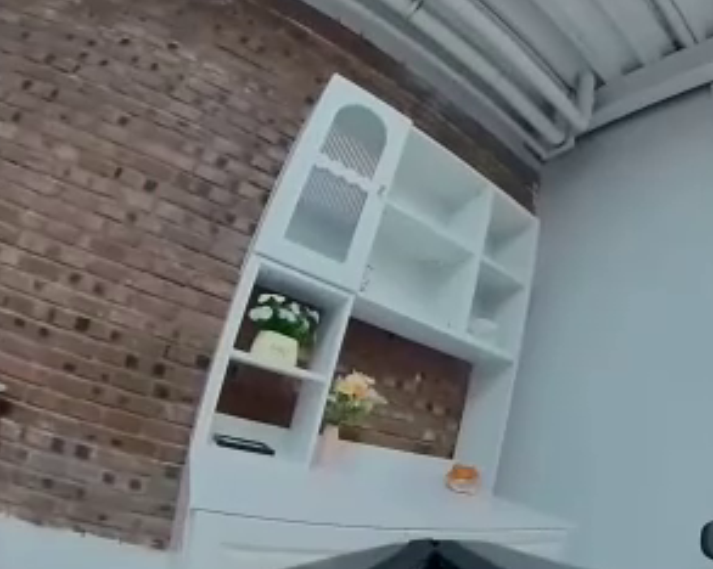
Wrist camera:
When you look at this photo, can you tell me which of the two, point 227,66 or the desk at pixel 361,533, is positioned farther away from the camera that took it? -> Point 227,66
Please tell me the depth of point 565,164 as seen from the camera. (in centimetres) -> 197.6 cm
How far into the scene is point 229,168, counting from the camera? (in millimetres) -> 1302 mm
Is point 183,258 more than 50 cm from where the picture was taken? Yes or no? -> Yes
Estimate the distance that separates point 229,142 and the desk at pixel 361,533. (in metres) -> 1.291 m
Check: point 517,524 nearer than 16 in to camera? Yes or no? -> No
